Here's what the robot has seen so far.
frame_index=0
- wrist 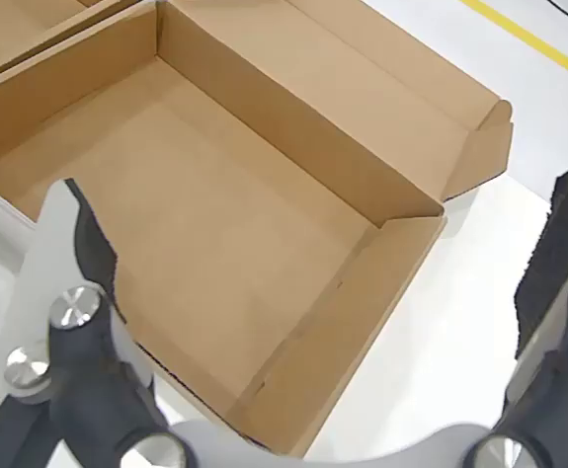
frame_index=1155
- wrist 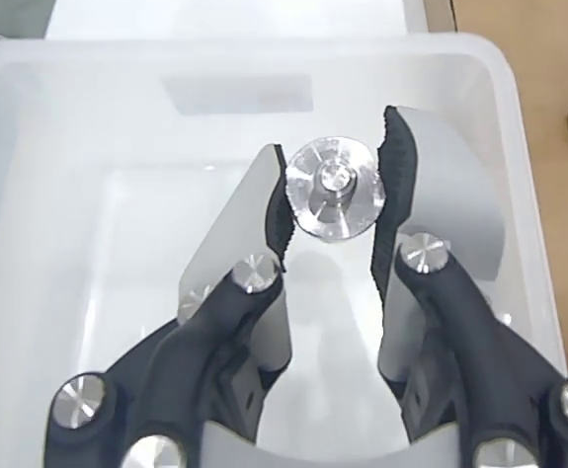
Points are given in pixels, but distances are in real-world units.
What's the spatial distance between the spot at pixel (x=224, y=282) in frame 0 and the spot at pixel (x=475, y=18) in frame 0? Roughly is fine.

Roughly 69 inches.

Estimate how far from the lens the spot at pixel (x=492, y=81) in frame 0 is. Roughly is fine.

Roughly 60 inches.

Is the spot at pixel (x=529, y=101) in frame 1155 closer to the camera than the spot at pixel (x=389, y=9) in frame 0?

Yes.

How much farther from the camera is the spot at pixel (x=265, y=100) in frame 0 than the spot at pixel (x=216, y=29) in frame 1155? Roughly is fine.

6 inches.

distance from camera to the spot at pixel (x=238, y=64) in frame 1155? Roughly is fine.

Roughly 7 inches.

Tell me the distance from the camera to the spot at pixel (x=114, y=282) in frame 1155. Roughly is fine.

Roughly 10 inches.

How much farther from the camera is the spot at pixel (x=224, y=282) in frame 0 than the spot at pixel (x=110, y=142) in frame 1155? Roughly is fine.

6 inches.

